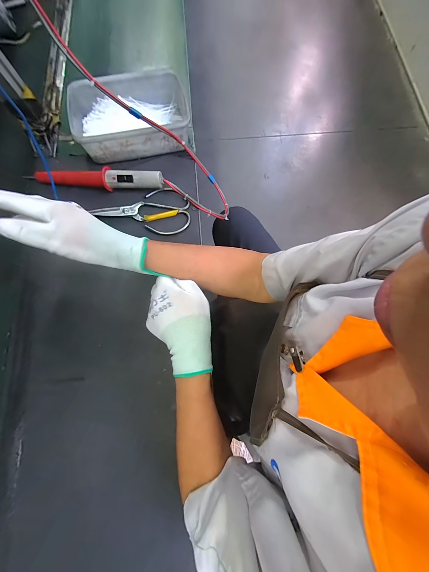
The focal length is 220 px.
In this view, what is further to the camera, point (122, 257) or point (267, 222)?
point (267, 222)

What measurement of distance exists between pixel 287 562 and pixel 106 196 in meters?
0.55

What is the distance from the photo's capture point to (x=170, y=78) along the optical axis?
1.478 ft

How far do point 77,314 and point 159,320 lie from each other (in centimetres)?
19.5

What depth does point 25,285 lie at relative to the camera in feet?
1.25

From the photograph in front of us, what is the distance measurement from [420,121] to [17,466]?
2.46 m

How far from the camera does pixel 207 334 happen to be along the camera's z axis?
0.959ft

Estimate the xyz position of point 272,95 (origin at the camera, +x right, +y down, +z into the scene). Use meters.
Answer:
(0.426, -1.394, 1.591)

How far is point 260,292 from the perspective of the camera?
1.154ft

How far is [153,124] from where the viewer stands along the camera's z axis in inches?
15.26

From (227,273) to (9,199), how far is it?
27.3 centimetres

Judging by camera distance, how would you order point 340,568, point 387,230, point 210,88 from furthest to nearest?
point 210,88, point 387,230, point 340,568

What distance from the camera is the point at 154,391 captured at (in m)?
0.36

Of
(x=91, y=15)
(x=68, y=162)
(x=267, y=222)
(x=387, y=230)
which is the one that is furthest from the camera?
(x=267, y=222)

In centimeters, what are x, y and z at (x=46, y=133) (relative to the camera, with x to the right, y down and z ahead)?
(-34.7, -31.6, 44.9)

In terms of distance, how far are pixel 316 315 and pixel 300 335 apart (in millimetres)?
31

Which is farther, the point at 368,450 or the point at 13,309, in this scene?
the point at 13,309

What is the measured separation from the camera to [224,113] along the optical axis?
1.56 metres

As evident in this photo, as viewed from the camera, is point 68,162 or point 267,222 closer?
point 68,162

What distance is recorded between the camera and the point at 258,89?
5.123 ft

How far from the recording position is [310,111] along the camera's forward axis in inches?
57.92

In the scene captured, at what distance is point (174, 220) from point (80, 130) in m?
0.26

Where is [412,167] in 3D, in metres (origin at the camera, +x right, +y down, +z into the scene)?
(1.270, -0.762, 1.390)
